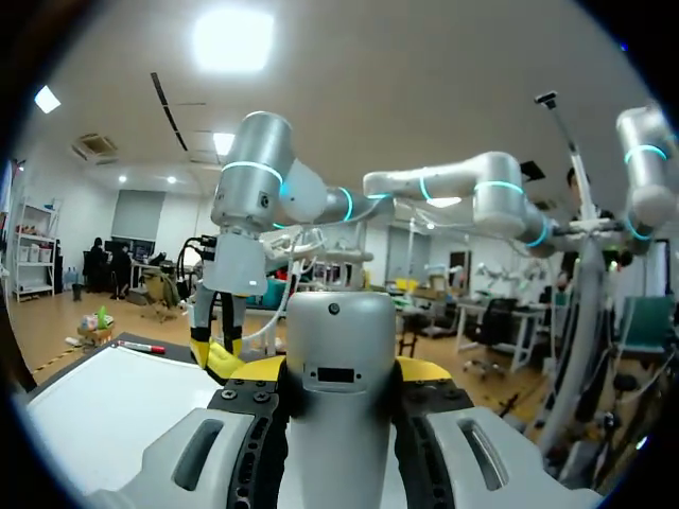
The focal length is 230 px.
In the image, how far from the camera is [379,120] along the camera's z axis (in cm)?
204.8

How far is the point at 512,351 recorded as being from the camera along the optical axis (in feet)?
7.91

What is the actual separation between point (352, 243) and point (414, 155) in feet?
5.16

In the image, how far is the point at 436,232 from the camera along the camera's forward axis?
4.92m

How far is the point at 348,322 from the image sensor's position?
7.9 cm

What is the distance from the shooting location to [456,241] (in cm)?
473.6

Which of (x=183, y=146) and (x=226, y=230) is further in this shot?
(x=183, y=146)

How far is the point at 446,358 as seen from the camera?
257.0cm

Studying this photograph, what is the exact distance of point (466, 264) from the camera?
4.30 metres

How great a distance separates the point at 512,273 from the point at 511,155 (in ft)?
5.45

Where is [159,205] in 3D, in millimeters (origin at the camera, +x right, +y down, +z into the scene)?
(-4269, -1323, 3745)

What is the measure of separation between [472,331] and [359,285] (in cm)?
163.1

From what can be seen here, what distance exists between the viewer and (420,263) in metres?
4.90

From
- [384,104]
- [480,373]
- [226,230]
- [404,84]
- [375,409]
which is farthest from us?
[480,373]

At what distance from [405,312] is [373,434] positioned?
2006 mm

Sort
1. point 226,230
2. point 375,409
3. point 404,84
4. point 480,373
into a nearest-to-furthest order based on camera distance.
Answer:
point 375,409
point 226,230
point 404,84
point 480,373

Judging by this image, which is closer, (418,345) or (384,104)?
(384,104)

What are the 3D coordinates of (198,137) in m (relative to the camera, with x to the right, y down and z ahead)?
(-2.002, -1.718, 2.242)

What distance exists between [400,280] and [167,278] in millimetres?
4475

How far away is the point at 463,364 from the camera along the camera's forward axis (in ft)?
7.61

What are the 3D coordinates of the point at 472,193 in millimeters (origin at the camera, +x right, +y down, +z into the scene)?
(309, -167, 464)

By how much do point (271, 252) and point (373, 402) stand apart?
1.46 metres

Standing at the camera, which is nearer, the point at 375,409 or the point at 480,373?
the point at 375,409
